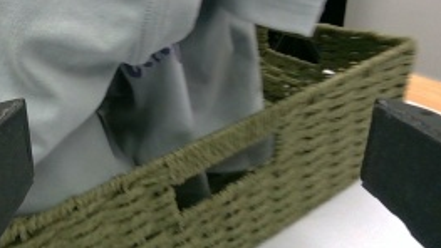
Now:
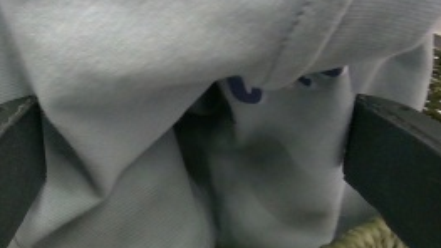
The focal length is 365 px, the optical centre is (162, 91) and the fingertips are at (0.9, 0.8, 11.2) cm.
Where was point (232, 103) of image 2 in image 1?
[129, 80]
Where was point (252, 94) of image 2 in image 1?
[137, 72]
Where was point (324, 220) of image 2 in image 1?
[187, 136]
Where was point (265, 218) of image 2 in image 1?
[158, 147]
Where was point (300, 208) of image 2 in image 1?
[174, 136]
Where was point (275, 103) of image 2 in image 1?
[149, 75]
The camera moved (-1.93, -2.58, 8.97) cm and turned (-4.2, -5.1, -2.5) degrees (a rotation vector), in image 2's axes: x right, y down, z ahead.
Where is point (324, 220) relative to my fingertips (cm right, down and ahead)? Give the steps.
Match in image 1: (187, 136)
Lens distortion: small
With the camera's turn undone = (187, 136) rotated by (4.2, 5.1, 2.5) degrees = (218, 111)
Disparity in y = 111 − 220 = -109 px
Pixels from centre = 111 − 91 = 20 px
Depth = (focal length × move down − pixels from centre × move ahead) ÷ disparity = (365 × (-2.58) − 20 × 8.97) ÷ (-109) = (-941.7 − 179.4) ÷ (-109) = -1121.1 ÷ (-109) = 10.3 cm
Right of the camera = (x − centre x) × depth ÷ focal length = (324 − 162) × 10.3 ÷ 365 = 4.6 cm
Down from the camera = (y − centre y) × depth ÷ focal length = (220 − 91) × 10.3 ÷ 365 = 3.6 cm
Offset = (right, down, depth) − fingertips = (4.6, 3.6, 10.3) − (0.9, 0.8, 11.2) = (3.7, 2.8, -0.9) cm
Between the fingers? no
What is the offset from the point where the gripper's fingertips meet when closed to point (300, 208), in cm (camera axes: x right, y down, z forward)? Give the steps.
Match in image 1: (174, 136)
Lens distortion: small
With the camera's turn undone = (174, 136) rotated by (4.2, 5.1, 2.5) degrees = (205, 110)
Disparity in y = 110 − 208 = -98 px
Pixels from centre = 110 − 91 = 19 px
Depth = (focal length × move down − pixels from centre × move ahead) ÷ disparity = (365 × (-2.58) − 19 × 8.97) ÷ (-98) = (-941.7 − 170.43) ÷ (-98) = -1112.13 ÷ (-98) = 11.3 cm
Right of the camera = (x − centre x) × depth ÷ focal length = (300 − 162) × 11.3 ÷ 365 = 4.3 cm
Down from the camera = (y − centre y) × depth ÷ focal length = (208 − 91) × 11.3 ÷ 365 = 3.6 cm
Offset = (right, down, depth) − fingertips = (4.3, 3.6, 11.3) − (0.9, 0.8, 11.2) = (3.4, 2.8, 0.1) cm
Between the fingers? no
